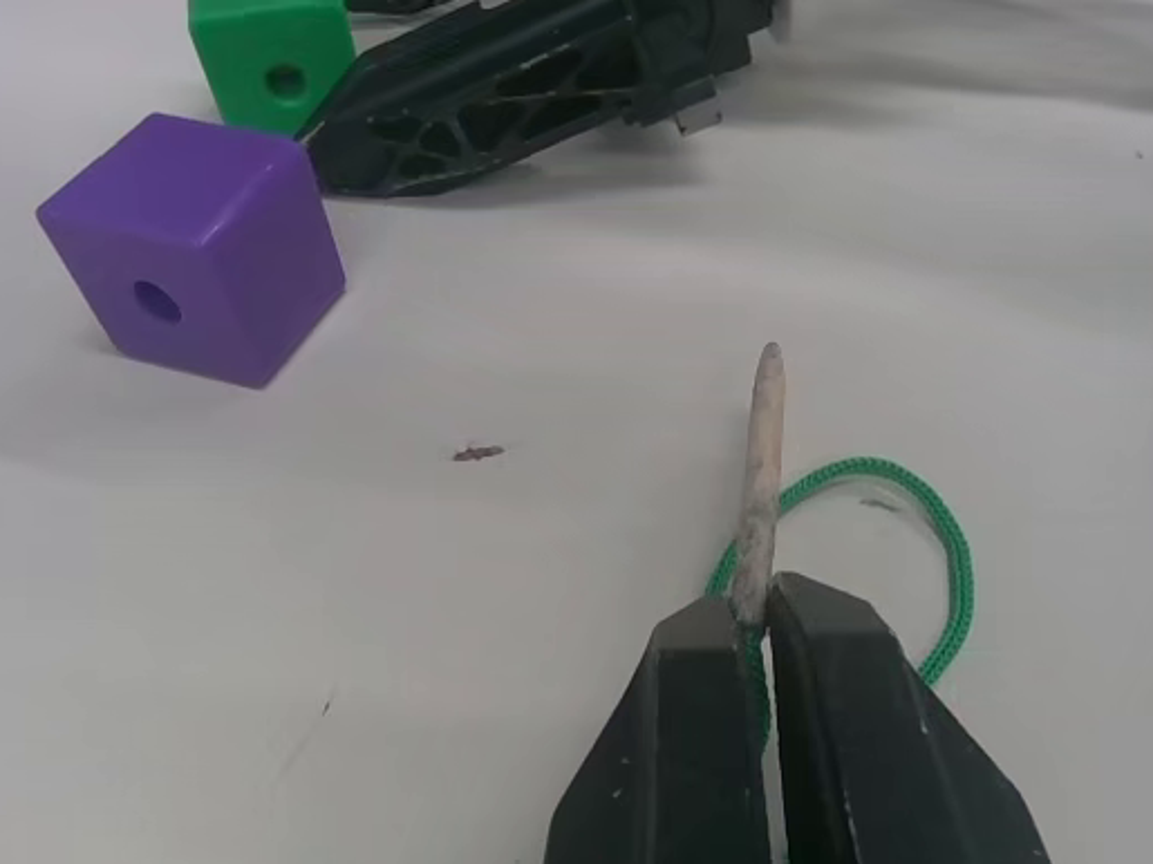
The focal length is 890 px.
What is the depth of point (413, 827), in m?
0.106
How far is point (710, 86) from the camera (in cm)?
17.1
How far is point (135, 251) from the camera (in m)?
0.133
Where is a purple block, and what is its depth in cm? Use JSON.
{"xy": [193, 240], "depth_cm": 12.9}
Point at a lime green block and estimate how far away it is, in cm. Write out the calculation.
Location: (274, 54)
Edges: (204, 67), (345, 67)
Span in pixels = 345 - 204 = 141 px
True span ~ 2.7 cm
Distance = focal length * true span / span in pixels = 890 * 2.7 / 141 = 17.0 cm
